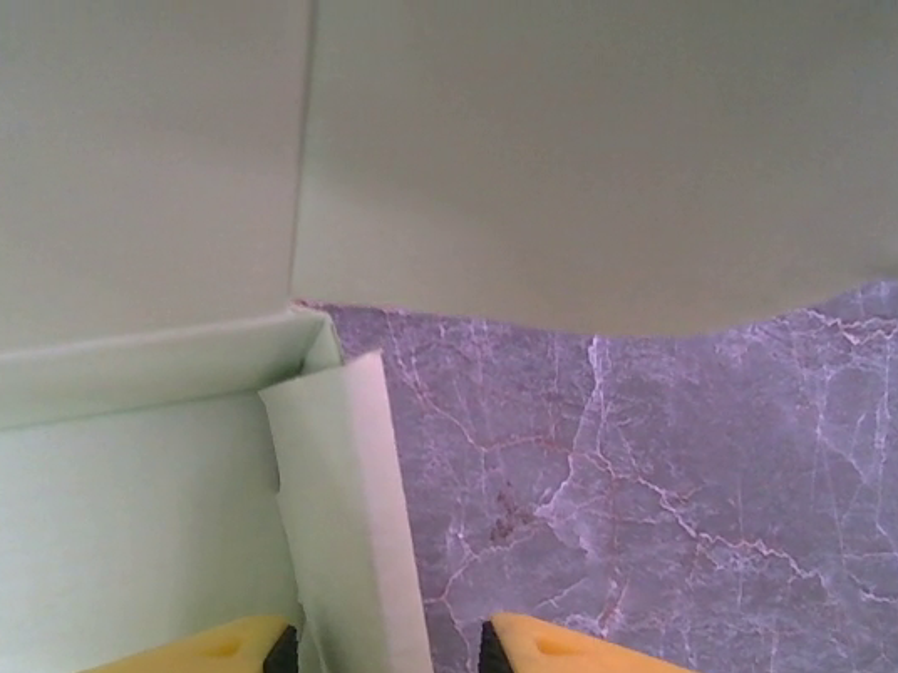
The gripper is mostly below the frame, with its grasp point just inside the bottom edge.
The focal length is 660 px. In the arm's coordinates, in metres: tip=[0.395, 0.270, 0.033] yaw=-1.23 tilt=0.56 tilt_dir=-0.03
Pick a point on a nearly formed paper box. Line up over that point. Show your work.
Nearly formed paper box: pixel (118, 451)
Where the gripper would land: (389, 642)
Offset right in the image ~ -0.039 m
Offset up in the image ~ 0.028 m
Image right, in the arm's axes = (cos(yaw), sin(yaw)) = (cos(-1.23), sin(-1.23)) = (0.334, -0.942)
Image up, in the arm's axes = (-sin(yaw), cos(yaw)) = (0.942, 0.334)
Move = offset right * image right + offset up * image up = -0.039 * (0.334, -0.942) + 0.028 * (0.942, 0.334) = (0.013, 0.046) m
Target = tip + move = (0.395, 0.270) + (0.013, 0.046) = (0.408, 0.316) m
Length of the move = sqrt(0.013**2 + 0.046**2) = 0.048 m
Lined up to begin with (within 0.02 m)? 0.048 >= 0.02, so no
